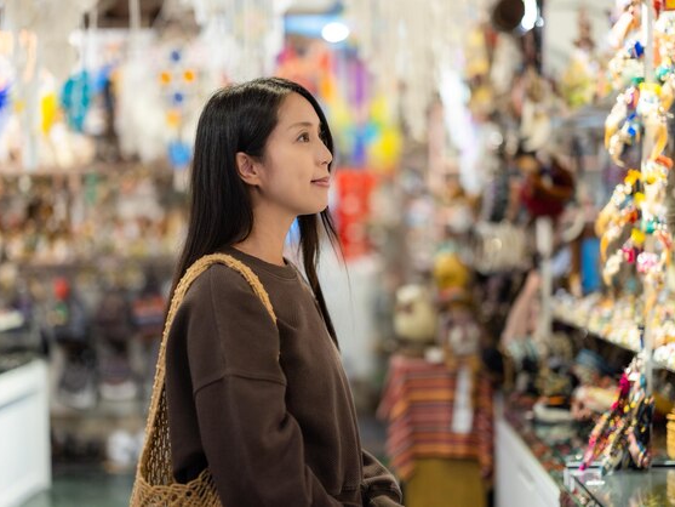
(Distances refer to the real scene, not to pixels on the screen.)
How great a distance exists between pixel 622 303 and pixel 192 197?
6.76 feet

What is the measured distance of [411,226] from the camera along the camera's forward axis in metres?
8.56

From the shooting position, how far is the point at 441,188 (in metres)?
6.92

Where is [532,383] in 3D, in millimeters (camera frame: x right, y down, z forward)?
(844, 564, 4394)

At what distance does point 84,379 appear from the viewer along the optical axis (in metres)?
6.43

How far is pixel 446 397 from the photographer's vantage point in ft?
15.8

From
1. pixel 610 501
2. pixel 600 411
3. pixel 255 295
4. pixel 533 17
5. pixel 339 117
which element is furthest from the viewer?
pixel 339 117

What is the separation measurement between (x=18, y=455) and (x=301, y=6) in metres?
5.11

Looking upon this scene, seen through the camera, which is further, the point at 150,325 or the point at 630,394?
the point at 150,325

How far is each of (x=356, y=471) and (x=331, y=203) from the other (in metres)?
6.94

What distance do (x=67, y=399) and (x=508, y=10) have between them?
12.3 feet

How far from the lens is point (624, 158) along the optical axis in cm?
349

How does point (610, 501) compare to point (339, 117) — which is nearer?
point (610, 501)

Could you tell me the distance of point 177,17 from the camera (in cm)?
594

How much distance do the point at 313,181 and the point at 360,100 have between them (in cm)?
772

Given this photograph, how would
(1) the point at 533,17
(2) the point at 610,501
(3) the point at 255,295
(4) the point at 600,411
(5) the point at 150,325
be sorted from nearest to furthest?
(3) the point at 255,295 < (2) the point at 610,501 < (4) the point at 600,411 < (1) the point at 533,17 < (5) the point at 150,325

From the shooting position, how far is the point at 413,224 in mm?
8275

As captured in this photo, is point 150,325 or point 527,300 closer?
point 527,300

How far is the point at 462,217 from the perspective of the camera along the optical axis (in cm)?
621

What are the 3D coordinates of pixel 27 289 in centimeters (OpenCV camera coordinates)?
(-197, 23, 649)

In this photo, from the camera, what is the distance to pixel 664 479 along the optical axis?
245 cm

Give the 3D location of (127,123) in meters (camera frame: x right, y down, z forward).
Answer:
(-1.26, -0.78, 6.13)

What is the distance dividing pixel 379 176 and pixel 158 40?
11.9ft
